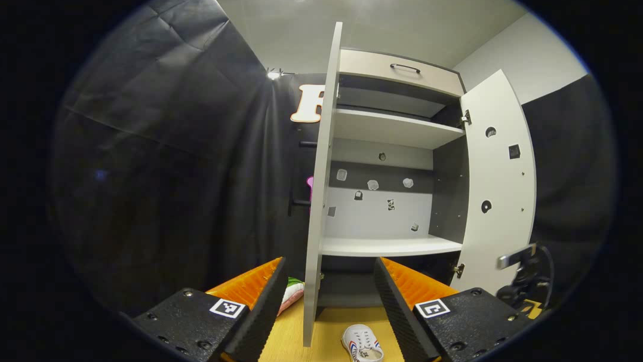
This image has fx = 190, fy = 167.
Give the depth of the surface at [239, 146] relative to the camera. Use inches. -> Its depth is about 33.6in.
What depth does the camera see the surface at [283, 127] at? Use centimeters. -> It's 100.4cm away.
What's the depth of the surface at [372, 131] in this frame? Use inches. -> It's about 26.4in away.
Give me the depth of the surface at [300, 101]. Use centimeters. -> That's 101.3cm.
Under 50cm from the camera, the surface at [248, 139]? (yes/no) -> No.
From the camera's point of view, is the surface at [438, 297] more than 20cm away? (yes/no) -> No.
